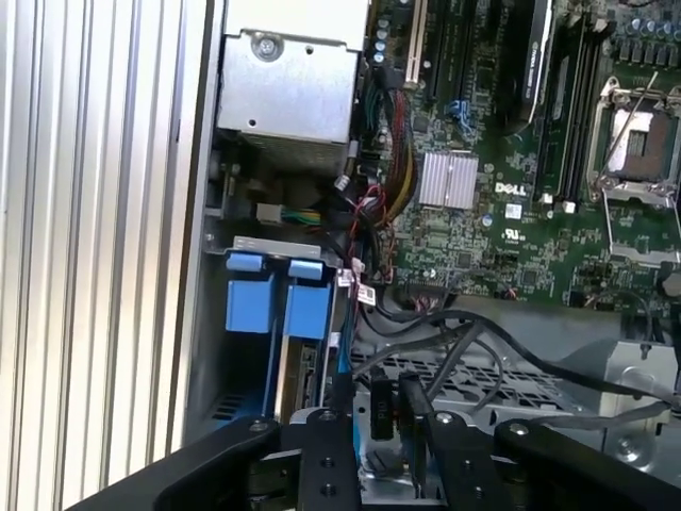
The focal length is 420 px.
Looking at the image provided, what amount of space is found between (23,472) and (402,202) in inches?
15.68

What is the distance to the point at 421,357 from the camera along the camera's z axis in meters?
0.361

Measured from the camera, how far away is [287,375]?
0.222 meters

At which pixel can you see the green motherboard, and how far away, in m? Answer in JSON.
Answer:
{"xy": [499, 234], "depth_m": 0.353}

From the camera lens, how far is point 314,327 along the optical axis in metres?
0.215

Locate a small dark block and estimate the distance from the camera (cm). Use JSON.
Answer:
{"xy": [381, 410], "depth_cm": 13.6}

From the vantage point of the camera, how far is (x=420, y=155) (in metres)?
0.343

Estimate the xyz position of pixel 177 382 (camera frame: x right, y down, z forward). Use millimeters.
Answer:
(-80, 60, 206)

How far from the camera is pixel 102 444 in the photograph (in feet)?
1.204

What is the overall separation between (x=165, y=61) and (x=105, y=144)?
0.087 metres

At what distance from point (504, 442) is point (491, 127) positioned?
30.7cm

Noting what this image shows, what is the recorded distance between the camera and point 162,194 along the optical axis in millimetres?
360

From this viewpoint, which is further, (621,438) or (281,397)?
(621,438)

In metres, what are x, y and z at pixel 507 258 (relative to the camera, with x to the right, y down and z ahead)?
(0.141, -0.003, 0.353)

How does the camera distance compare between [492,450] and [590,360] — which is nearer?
[492,450]

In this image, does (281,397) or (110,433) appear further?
(110,433)

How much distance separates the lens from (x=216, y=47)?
0.191m

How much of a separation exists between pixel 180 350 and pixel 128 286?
191 millimetres

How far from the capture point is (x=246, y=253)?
21.3 centimetres
